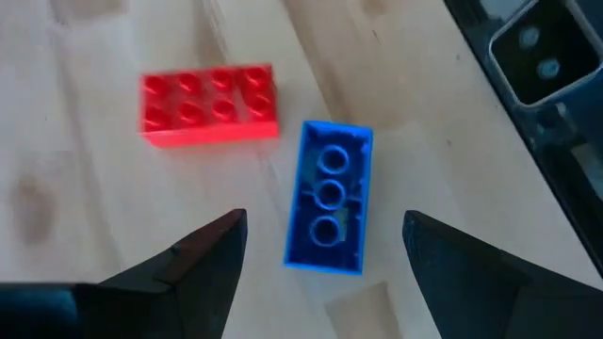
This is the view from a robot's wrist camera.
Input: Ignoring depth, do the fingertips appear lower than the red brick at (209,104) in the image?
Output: yes
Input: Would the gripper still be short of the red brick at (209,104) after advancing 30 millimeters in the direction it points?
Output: yes
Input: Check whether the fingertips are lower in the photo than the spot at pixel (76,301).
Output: no
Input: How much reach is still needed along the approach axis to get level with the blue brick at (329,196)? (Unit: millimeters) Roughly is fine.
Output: 29 millimeters
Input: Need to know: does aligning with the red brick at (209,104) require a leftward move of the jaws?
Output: yes
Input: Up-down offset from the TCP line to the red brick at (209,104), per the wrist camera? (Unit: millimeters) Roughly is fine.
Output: up: 37 millimeters
